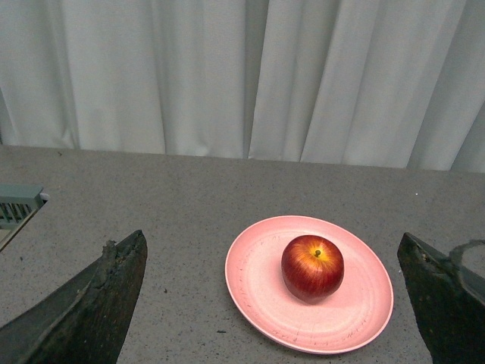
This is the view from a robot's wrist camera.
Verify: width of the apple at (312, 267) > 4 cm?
yes
